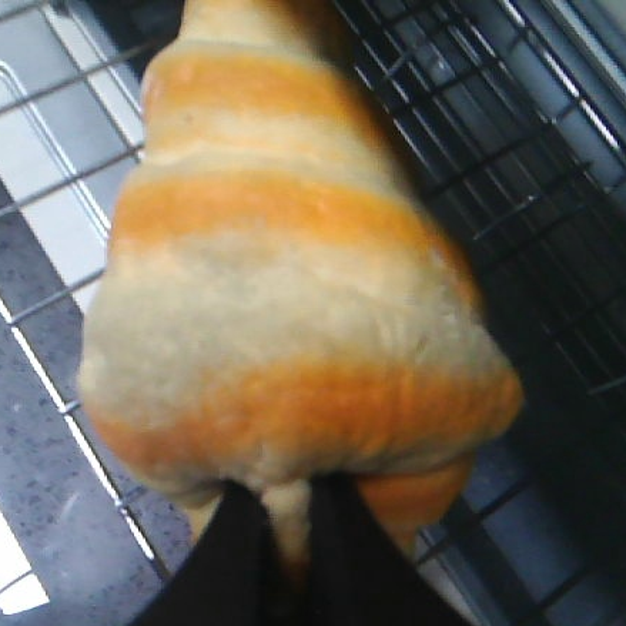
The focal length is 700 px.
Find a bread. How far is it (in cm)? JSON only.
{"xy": [290, 285], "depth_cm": 11.3}
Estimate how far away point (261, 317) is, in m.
0.111
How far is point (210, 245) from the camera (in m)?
0.117
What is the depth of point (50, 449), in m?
0.213
